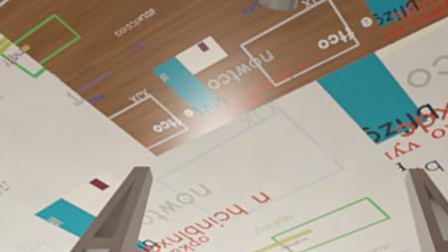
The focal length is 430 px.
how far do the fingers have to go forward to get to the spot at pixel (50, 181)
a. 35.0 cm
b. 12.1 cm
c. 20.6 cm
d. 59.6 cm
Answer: c.
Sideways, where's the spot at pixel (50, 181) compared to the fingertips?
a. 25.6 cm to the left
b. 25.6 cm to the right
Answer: a.
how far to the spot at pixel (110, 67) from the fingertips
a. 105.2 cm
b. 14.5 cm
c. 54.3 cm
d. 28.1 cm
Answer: d.
